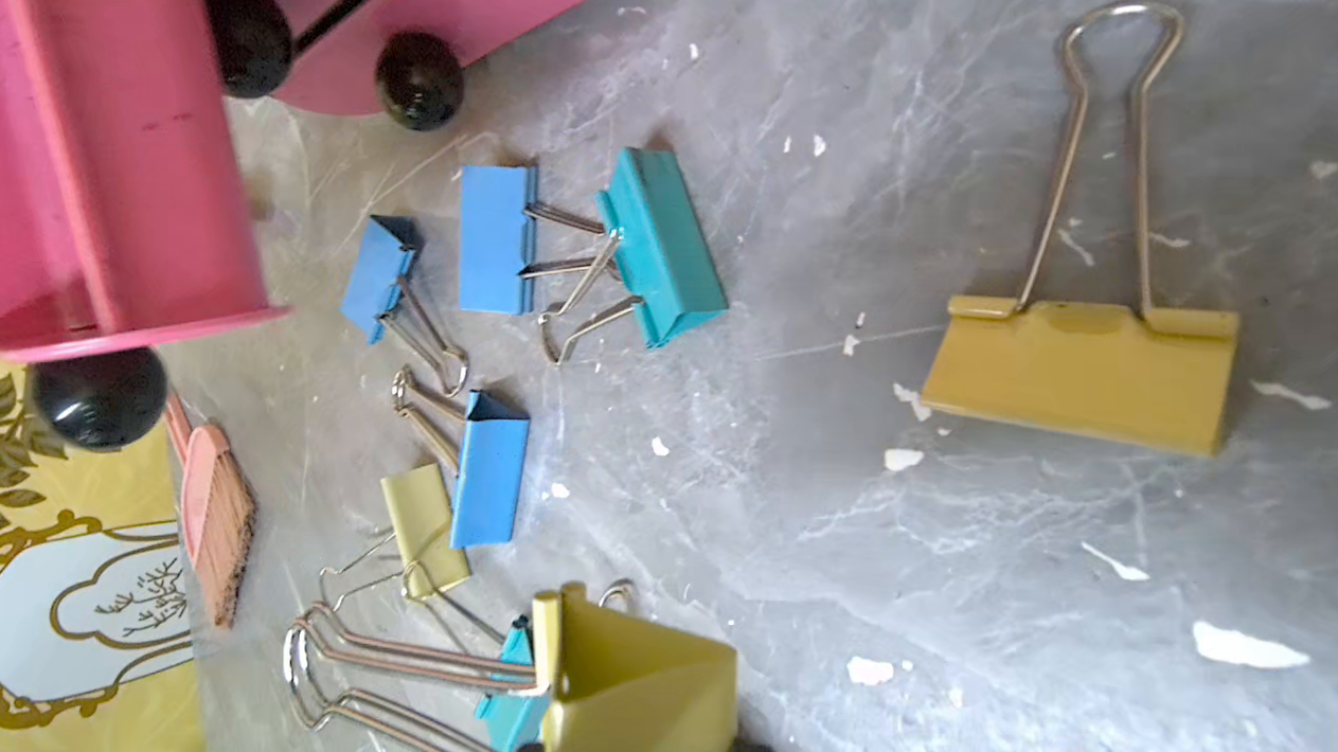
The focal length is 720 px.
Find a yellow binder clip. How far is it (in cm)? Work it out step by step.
Position in the image: (1107, 373)
Edge pixels: (1068, 431), (1140, 1)
Size in the image = √((1140 − 1068)² + (431 − 1)²) = 436 px
Physical size ≈ 8.1 cm
Depth = focal length × physical size ÷ size in the image = 720 × 8.1 ÷ 436 = 13.4 cm
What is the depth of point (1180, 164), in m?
0.138
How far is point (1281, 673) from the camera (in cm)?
13.2
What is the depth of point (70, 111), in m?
0.120
